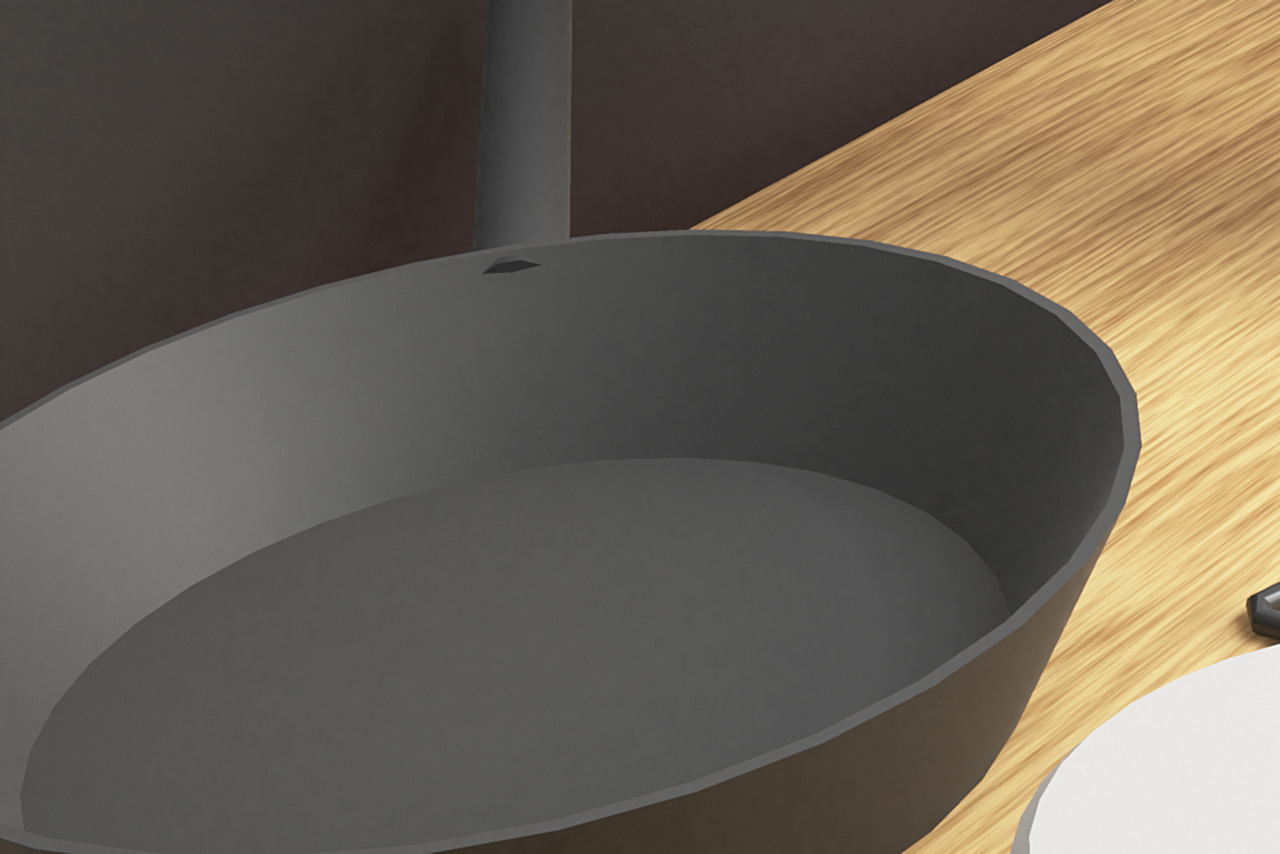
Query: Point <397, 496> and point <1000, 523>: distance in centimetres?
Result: ~14 cm
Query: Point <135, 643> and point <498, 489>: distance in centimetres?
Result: ~9 cm
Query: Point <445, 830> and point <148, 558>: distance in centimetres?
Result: ~13 cm
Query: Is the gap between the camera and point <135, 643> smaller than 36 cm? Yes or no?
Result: no
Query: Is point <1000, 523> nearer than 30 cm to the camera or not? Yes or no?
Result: no
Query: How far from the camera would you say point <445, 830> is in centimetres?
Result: It's roughly 52 cm from the lens.
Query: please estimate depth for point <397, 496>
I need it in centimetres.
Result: 64 cm, roughly.
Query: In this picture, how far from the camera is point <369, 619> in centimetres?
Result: It's about 59 cm away.
